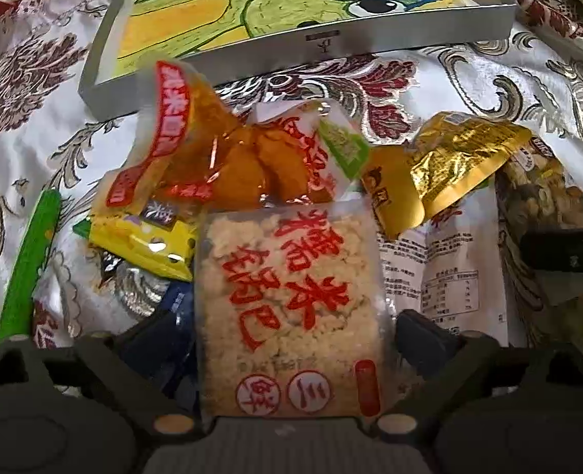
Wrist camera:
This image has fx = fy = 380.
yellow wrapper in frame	yes
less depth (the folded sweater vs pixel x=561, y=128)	folded sweater not visible
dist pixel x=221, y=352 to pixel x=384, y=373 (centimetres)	6.3
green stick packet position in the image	x=29, y=266
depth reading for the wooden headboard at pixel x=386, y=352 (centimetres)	not found
